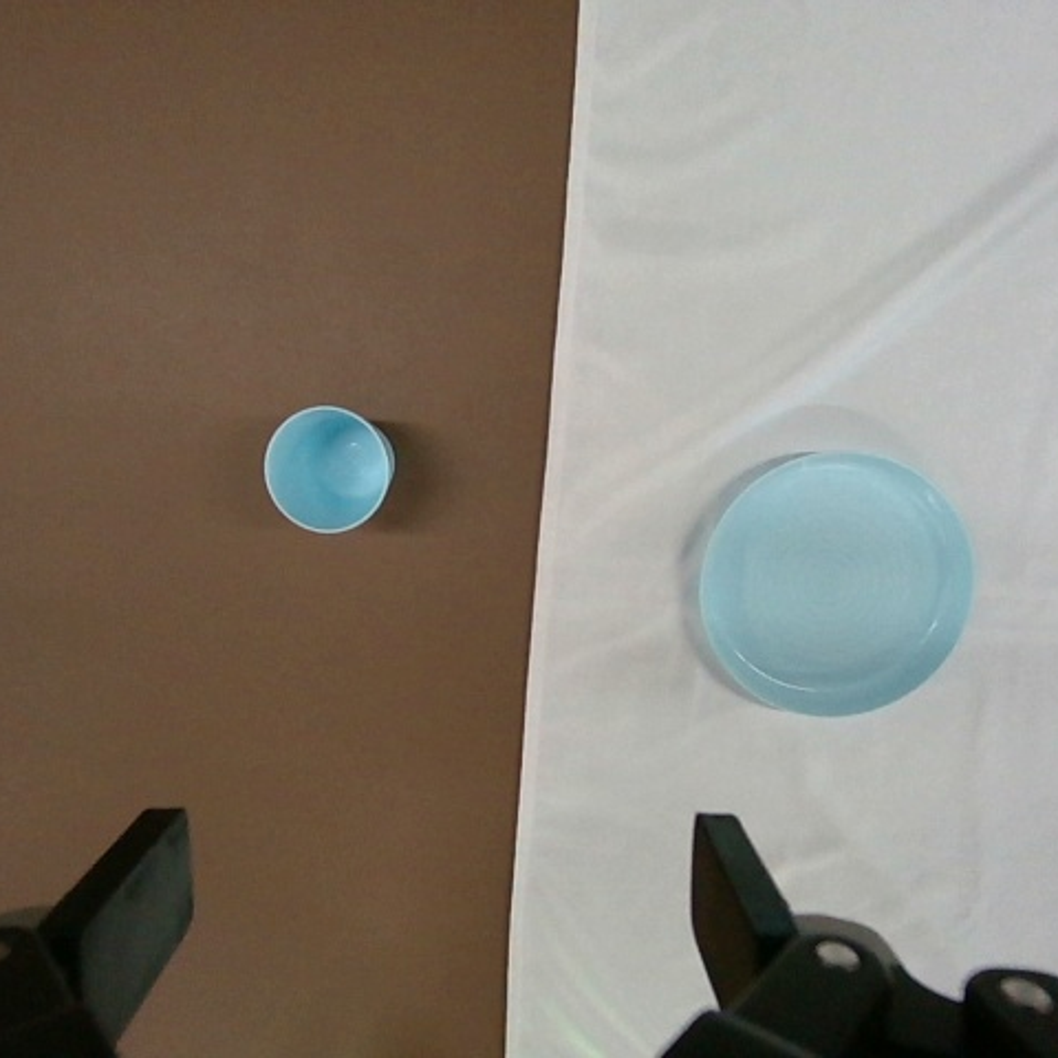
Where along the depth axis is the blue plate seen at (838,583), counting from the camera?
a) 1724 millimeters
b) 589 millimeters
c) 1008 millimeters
b

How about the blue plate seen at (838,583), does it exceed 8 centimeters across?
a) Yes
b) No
a

